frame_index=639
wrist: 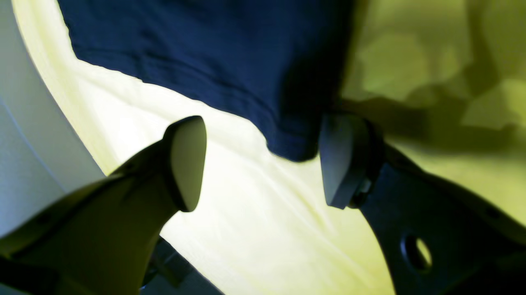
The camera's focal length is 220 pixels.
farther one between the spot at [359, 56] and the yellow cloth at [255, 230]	the yellow cloth at [255, 230]
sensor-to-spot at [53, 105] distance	0.685 m
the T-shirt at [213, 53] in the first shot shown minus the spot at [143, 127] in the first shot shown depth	-0.160 m
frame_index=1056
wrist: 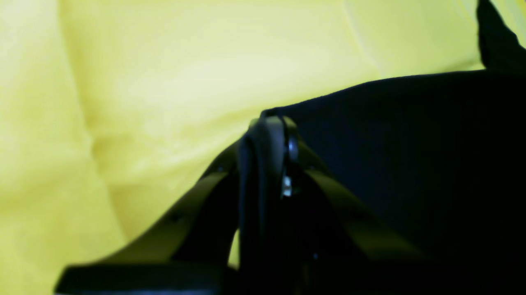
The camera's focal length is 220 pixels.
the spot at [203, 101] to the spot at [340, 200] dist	0.123 m
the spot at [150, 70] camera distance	0.151 m
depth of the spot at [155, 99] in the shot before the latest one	0.242 m
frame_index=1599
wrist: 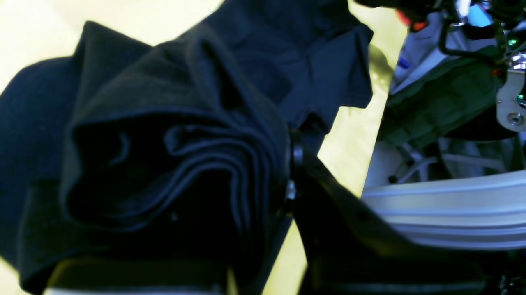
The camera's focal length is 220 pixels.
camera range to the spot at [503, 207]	0.218 m
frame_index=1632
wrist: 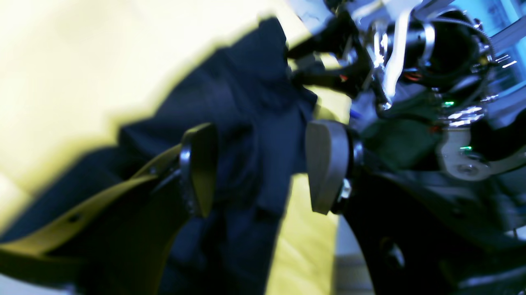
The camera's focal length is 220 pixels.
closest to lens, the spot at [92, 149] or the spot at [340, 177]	the spot at [340, 177]
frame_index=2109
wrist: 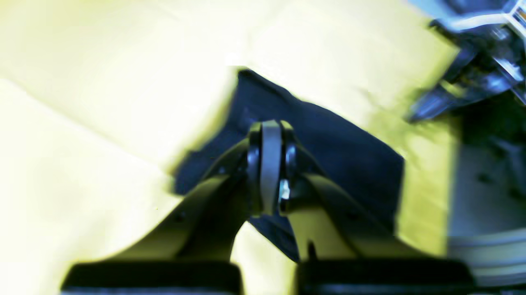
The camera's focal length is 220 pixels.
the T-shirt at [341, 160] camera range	0.320 m
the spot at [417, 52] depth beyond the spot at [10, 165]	0.247 m
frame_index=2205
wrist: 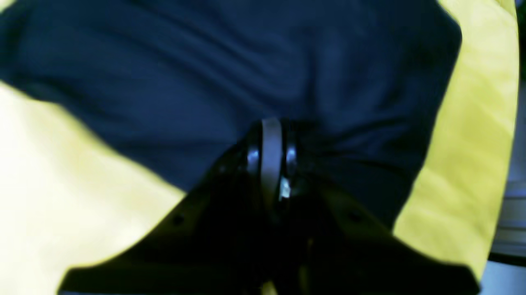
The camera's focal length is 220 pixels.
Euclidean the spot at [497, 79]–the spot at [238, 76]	0.256 m
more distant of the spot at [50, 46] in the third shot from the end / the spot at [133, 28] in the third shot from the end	the spot at [133, 28] in the third shot from the end
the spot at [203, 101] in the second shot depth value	0.160 m
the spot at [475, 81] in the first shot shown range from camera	0.083 m
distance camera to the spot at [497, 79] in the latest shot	0.216 m
